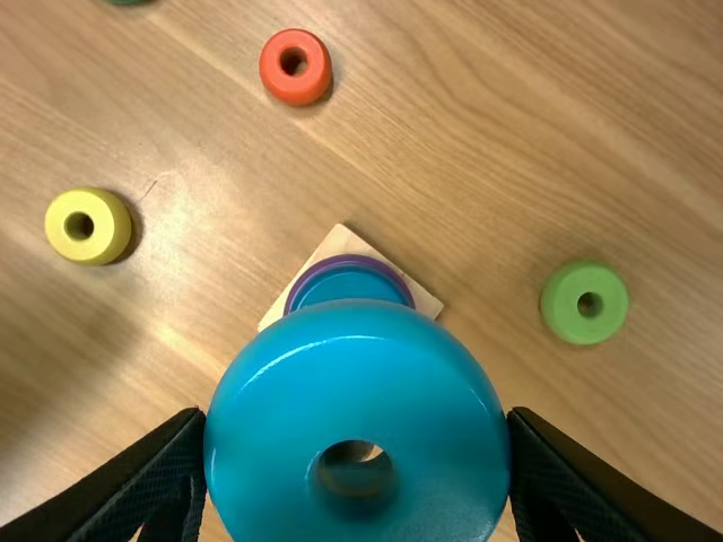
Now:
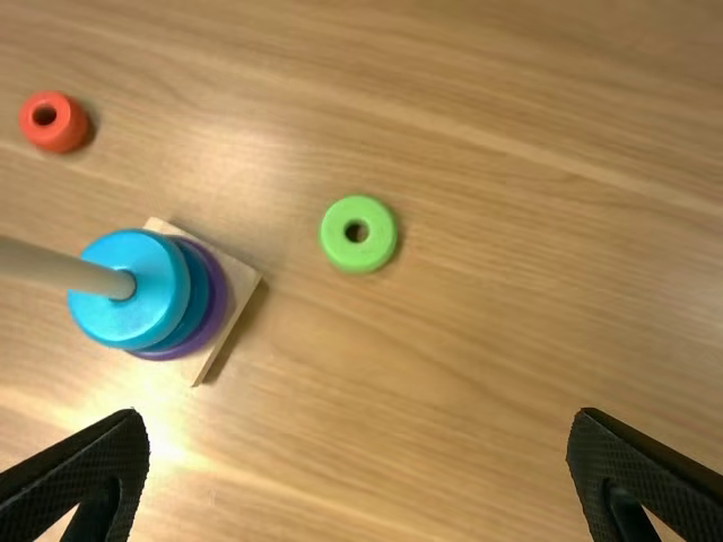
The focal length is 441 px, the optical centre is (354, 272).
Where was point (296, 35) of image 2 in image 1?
[588, 43]
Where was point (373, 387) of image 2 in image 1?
hidden
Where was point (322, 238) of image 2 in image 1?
[554, 302]
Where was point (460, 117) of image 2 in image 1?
out of view
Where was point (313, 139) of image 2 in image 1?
[566, 178]
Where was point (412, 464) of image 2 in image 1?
hidden
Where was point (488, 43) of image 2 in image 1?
out of view
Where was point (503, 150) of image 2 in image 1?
out of view
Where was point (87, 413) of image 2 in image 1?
hidden
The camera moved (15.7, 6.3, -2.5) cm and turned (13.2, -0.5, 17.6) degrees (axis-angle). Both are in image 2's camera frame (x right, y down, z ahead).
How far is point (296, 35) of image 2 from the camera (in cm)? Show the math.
In image 1: (588, 43)
Lens distortion: small
Without the rotation = (588, 43) rotated by (-13.2, 0.5, -17.6) degrees = (511, 105)
Parallax in x = 511 − 296 = 215 px
Pixels from centre = 511 − 354 = 157 px
Depth = (focal length × move right − pixels from centre × move ahead) / parallax = (441 × 15.7 − 157 × (-2.5)) / 215 = (6923.7 − (-392.5)) / 215 = 7316.2 / 215 = 34.0 cm
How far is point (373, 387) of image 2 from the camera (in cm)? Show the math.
In image 1: hidden, so can't triangulate
Depth ≈ 29.1 cm
